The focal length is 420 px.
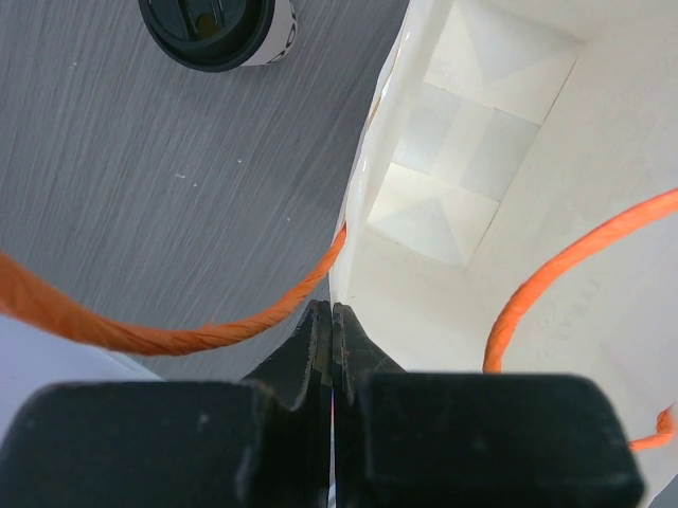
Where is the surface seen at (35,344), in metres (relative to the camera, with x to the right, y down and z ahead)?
(-0.391, 0.113, 0.528)

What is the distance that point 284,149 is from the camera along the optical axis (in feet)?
1.28

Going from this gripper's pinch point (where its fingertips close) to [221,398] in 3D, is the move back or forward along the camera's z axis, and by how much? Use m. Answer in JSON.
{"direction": "back", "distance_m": 0.116}

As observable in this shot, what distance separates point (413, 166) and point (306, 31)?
147mm

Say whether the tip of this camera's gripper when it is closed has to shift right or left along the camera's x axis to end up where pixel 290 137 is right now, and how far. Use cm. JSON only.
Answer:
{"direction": "left", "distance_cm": 4.2}

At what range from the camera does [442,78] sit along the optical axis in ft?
1.10

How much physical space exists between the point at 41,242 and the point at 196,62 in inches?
13.65

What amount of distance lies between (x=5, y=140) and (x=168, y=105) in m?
0.20

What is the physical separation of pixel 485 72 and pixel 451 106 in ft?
0.12

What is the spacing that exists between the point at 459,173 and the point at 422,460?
355 millimetres

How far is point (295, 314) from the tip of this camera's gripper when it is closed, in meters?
0.31

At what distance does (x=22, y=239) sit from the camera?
1.579 ft

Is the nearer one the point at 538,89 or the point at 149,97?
the point at 538,89

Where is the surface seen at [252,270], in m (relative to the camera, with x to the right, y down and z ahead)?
(-0.092, 0.015, 0.438)

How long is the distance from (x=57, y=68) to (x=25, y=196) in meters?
0.15

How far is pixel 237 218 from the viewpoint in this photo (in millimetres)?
422

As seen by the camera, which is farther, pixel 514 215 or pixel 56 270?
pixel 56 270

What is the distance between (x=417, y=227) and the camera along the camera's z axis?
38.1cm

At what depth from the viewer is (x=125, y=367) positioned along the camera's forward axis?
1.772ft

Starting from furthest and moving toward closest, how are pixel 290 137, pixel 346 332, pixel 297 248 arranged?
pixel 297 248 > pixel 290 137 > pixel 346 332

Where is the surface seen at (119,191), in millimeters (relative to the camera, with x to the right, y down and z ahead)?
(-233, -69, 436)

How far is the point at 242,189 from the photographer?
410 millimetres

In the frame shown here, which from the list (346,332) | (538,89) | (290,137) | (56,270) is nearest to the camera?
(346,332)

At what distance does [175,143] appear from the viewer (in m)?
0.41

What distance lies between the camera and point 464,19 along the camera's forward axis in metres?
0.32

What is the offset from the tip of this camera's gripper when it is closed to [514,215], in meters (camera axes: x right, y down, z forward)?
(0.149, -0.052, 0.197)

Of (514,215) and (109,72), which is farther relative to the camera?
(109,72)
